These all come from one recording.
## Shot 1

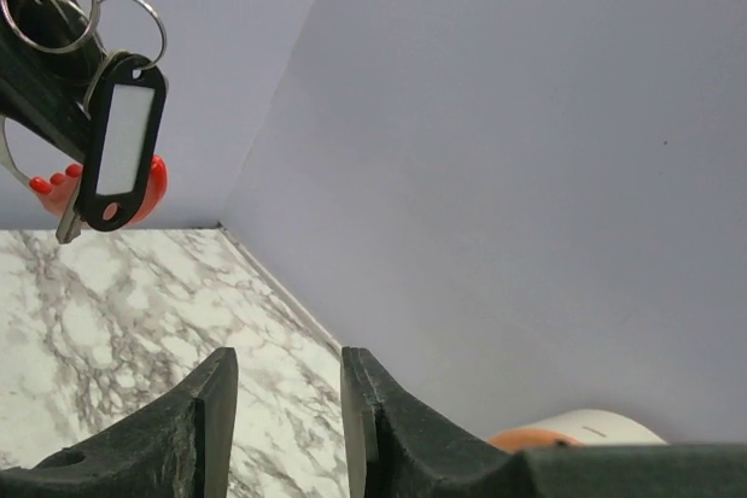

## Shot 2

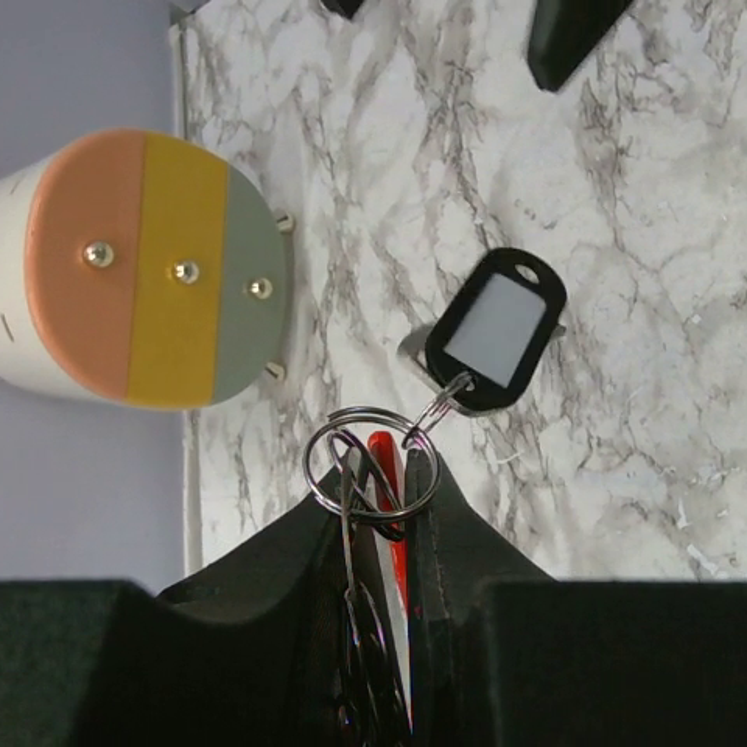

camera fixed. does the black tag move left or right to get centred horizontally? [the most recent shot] left
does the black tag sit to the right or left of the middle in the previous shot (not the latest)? left
